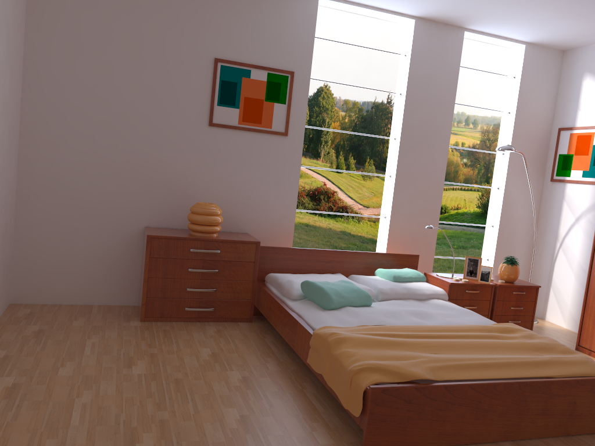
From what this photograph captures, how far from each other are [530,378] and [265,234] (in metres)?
2.33

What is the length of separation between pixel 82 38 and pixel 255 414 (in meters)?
2.85

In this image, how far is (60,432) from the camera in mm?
2108

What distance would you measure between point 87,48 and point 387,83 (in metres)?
4.00

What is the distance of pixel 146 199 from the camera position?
392 cm

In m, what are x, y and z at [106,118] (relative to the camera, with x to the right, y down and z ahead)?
(-1.39, -0.76, 3.76)

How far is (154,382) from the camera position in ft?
8.77

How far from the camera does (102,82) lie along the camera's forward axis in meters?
3.72

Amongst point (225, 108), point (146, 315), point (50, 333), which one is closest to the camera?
point (50, 333)

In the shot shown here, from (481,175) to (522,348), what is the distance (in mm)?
4326

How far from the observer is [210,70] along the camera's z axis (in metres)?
3.95

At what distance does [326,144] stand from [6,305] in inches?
162

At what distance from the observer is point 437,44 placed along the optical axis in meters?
4.54

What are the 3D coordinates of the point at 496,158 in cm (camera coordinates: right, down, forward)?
(197, -64, 510)

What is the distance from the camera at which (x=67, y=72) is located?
3637 mm

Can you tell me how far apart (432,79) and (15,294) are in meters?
3.78

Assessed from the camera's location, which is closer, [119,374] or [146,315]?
[119,374]

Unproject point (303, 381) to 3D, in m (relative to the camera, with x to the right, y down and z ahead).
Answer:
(0.03, 0.89, 2.89)

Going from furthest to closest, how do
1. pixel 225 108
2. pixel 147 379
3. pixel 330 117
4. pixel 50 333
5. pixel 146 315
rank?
pixel 330 117, pixel 225 108, pixel 146 315, pixel 50 333, pixel 147 379

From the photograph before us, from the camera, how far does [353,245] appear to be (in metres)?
6.78

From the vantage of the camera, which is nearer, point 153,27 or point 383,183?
point 153,27

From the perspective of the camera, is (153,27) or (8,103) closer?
(8,103)

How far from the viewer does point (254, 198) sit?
4.18m
